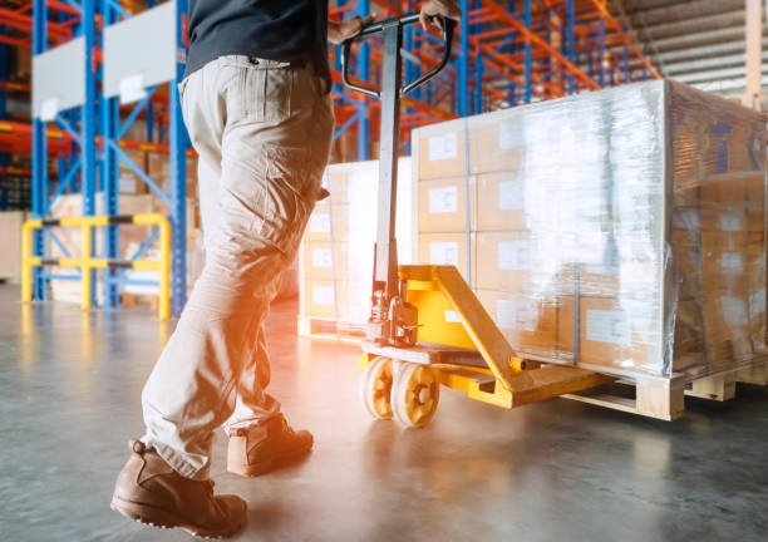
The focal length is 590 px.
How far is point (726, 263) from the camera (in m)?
2.64
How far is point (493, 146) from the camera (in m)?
2.75
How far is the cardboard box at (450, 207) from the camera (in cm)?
297.9
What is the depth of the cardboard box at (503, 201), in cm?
274.0
